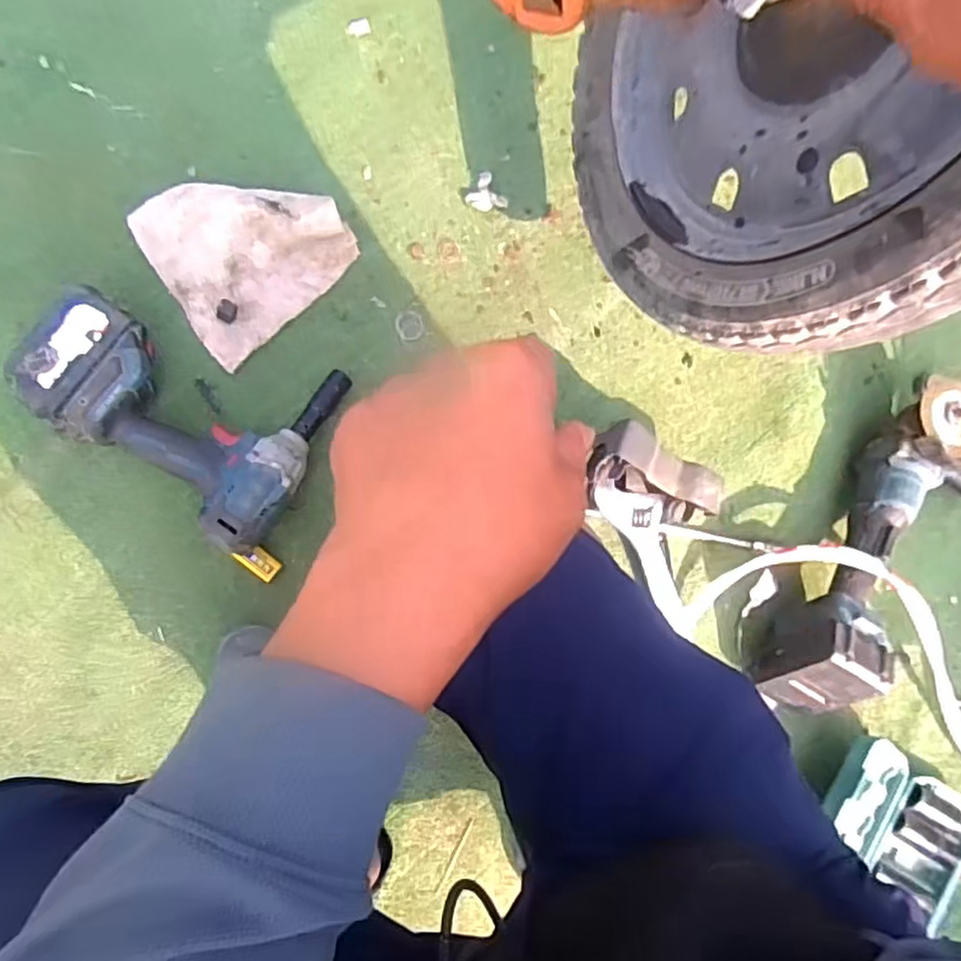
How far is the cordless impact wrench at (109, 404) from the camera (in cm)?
61.5
